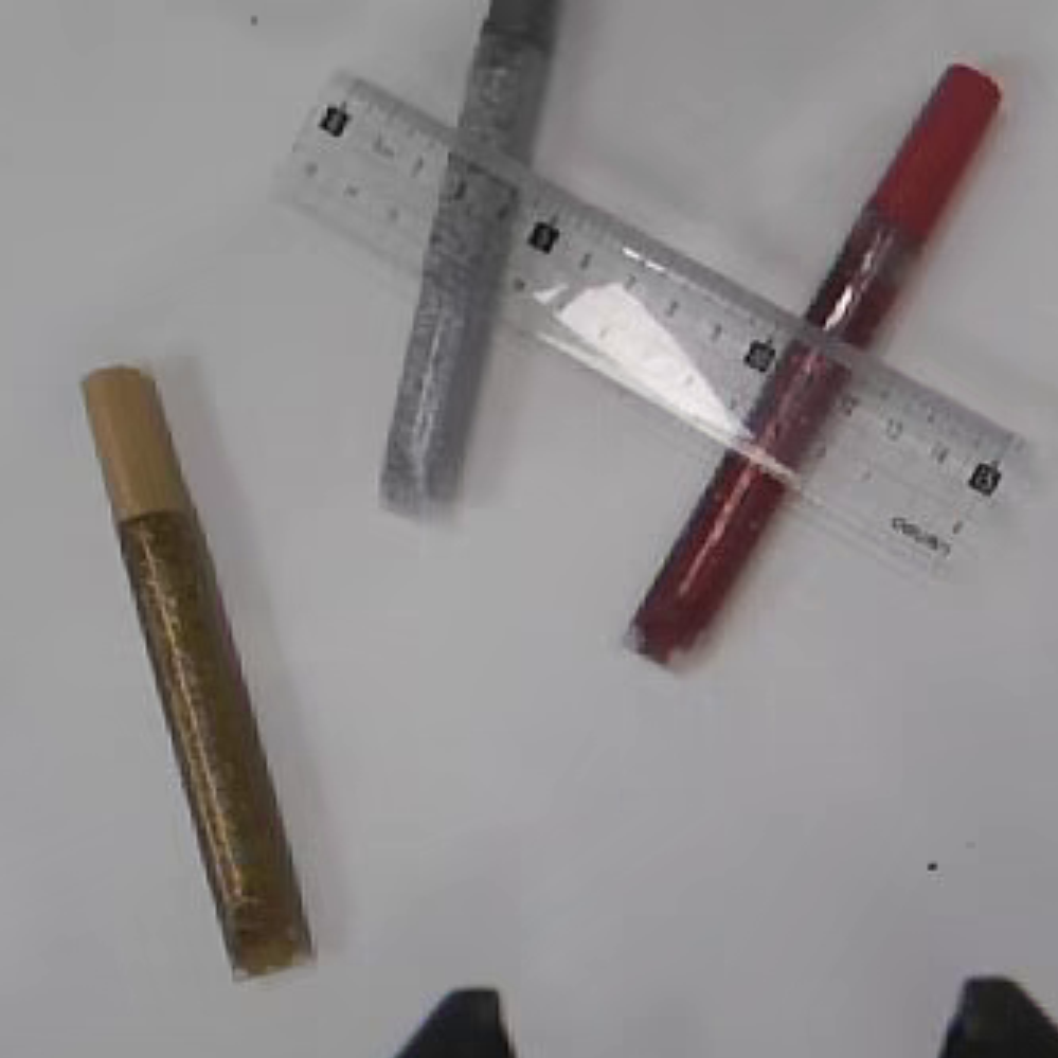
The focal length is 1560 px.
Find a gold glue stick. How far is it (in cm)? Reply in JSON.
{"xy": [198, 675], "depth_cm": 32.1}
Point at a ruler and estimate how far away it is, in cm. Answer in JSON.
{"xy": [903, 474], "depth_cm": 29.9}
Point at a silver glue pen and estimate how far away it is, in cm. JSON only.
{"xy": [509, 71], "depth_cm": 31.4}
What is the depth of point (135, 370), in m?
0.329
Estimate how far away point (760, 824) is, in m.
0.315
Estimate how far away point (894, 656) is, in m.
0.312
